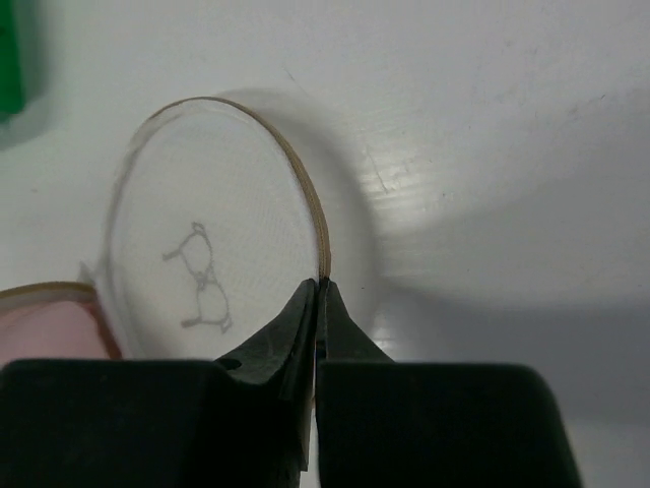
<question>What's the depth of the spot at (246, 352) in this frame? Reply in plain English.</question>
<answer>The spot at (246, 352) appears at a camera distance of 8.3 centimetres.</answer>
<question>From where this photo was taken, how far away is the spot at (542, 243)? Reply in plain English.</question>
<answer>Measured from the camera, the spot at (542, 243) is 13.5 centimetres away.</answer>
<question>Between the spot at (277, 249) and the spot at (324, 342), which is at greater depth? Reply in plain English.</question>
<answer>Between the spot at (324, 342) and the spot at (277, 249), the one that lies farther from the camera is the spot at (277, 249).</answer>
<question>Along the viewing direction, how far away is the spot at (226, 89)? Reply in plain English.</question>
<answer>The spot at (226, 89) appears at a camera distance of 18.6 centimetres.</answer>
